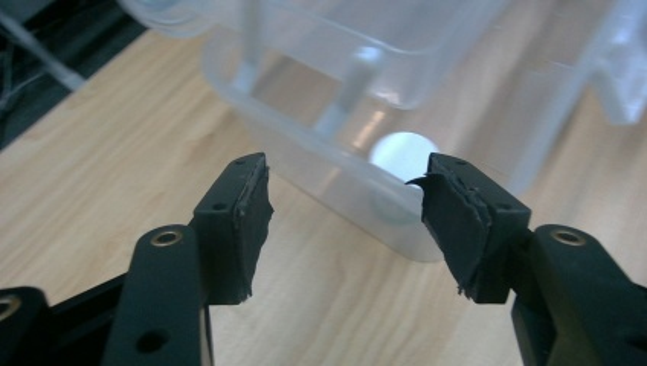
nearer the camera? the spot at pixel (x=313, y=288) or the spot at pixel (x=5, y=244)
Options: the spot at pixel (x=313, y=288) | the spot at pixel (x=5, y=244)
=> the spot at pixel (x=313, y=288)
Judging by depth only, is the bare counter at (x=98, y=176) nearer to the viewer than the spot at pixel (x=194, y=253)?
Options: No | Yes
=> No
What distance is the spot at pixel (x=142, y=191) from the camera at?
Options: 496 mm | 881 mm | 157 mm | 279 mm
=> 279 mm
